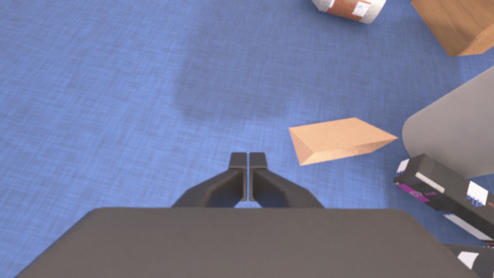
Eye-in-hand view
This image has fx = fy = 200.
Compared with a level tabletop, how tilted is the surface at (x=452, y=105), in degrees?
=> around 89 degrees
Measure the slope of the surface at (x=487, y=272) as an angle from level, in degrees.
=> around 90 degrees
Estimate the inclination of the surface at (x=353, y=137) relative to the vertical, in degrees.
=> around 48 degrees
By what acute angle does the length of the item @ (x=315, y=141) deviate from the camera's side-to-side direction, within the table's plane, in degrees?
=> around 11 degrees
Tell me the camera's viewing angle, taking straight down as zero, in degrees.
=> around 23 degrees
